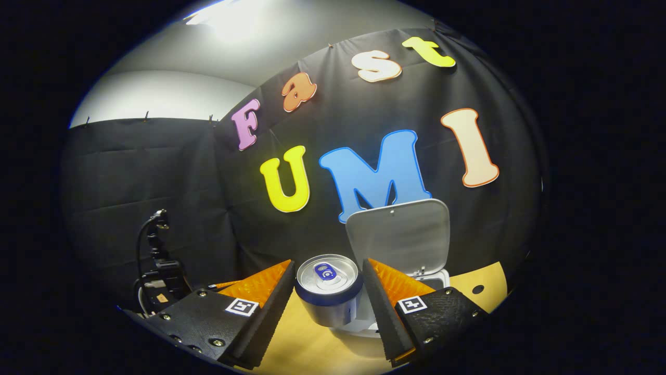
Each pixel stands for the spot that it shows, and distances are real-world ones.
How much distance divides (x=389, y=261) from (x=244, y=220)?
799 mm

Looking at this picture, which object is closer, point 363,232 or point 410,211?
point 410,211

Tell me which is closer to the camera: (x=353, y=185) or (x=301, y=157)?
(x=353, y=185)

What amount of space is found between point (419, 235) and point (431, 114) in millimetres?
436

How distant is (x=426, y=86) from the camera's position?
1.285 ft

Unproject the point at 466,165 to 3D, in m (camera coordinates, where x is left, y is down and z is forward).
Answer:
(-0.425, -0.090, 0.386)

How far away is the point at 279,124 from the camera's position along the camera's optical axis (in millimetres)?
672

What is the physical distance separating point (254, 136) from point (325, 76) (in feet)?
1.57

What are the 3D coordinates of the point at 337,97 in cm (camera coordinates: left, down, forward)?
(-2.7, -40.4, 54.1)

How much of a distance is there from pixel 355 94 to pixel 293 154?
359mm

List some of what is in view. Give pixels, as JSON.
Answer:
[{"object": "pop can", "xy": [326, 289]}]

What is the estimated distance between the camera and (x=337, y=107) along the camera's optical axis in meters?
0.55

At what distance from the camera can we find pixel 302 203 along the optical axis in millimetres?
654

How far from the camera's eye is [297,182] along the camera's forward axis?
65.3 cm

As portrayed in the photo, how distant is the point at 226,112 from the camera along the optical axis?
129.6 cm

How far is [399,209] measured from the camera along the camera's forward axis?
244mm

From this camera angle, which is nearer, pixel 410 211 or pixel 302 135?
pixel 410 211

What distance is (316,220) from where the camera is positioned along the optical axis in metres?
0.64
